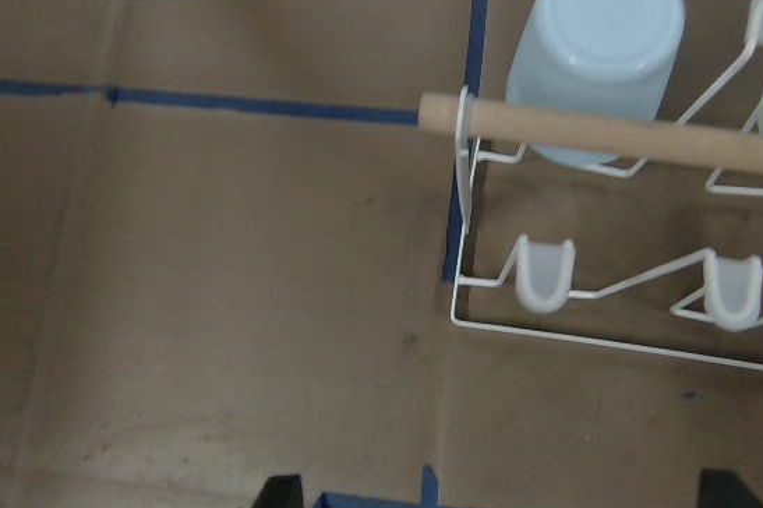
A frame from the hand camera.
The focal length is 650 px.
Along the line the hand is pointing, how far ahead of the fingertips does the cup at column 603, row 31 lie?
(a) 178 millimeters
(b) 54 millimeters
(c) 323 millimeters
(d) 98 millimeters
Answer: (d) 98 millimeters
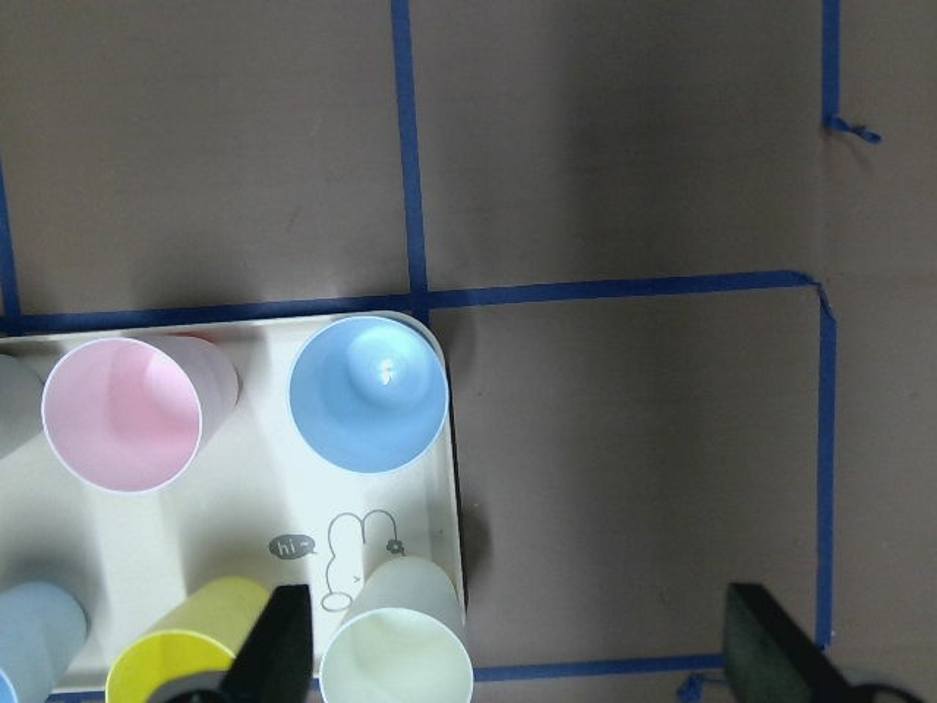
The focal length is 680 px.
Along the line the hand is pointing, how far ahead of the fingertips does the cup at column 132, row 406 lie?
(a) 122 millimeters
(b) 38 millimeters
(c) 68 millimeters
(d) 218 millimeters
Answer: (d) 218 millimeters
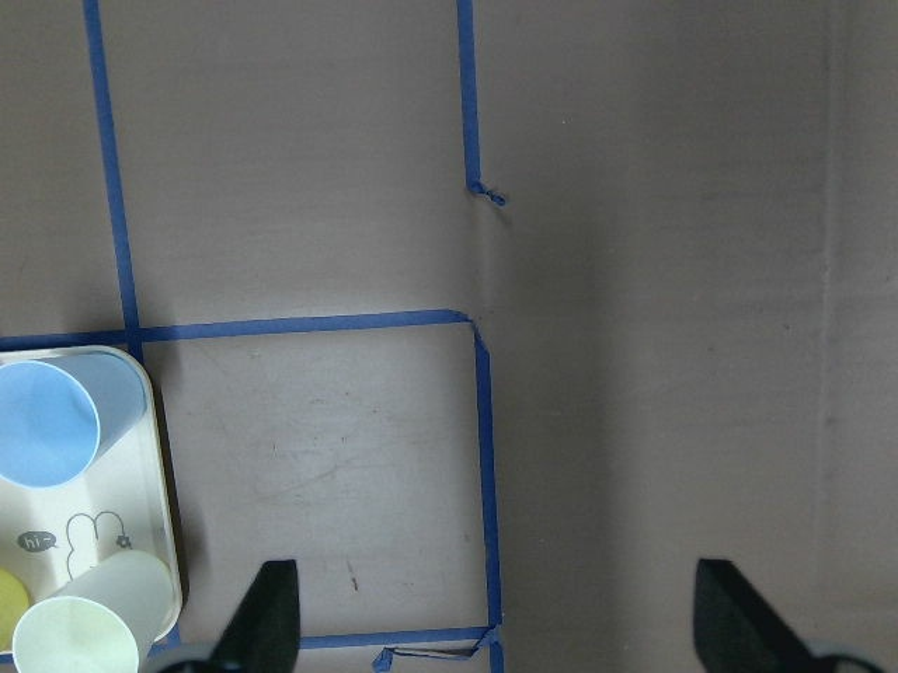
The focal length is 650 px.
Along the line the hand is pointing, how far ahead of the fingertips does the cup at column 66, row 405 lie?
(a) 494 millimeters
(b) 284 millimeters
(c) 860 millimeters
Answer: (b) 284 millimeters
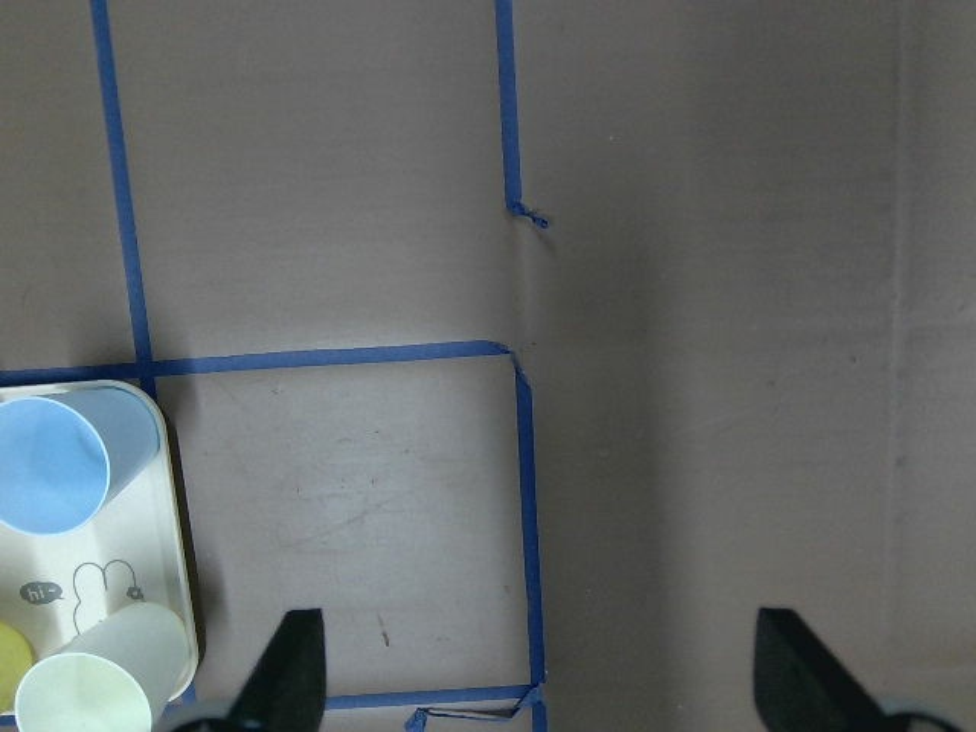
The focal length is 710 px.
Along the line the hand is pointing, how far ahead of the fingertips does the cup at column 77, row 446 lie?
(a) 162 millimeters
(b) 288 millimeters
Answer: (b) 288 millimeters
